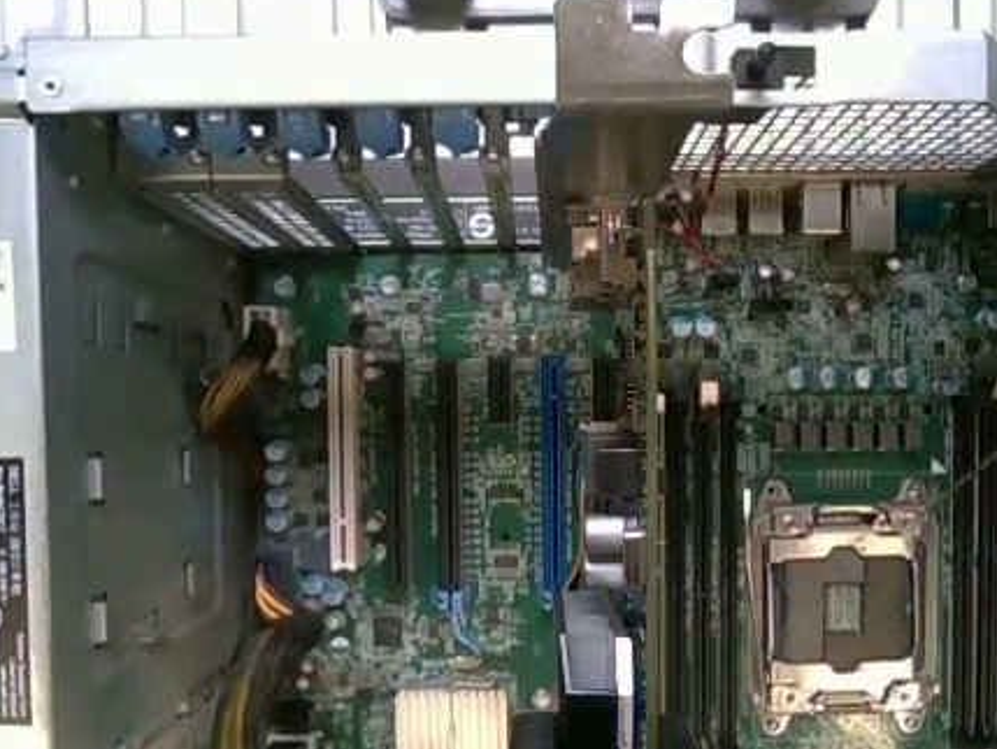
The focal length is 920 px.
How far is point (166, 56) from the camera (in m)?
0.208
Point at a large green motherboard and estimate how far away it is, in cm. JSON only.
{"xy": [842, 364], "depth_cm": 36.2}
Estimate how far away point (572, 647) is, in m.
0.150
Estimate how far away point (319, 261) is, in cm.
35.9
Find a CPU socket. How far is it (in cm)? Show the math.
Pixel: (837, 573)
Edges: (841, 505), (841, 710)
Apparent size = 710 - 505 = 205 px
Physical size ~ 8.2 cm
Depth = focal length * physical size / apparent size = 920 * 8.2 / 205 = 36.8 cm
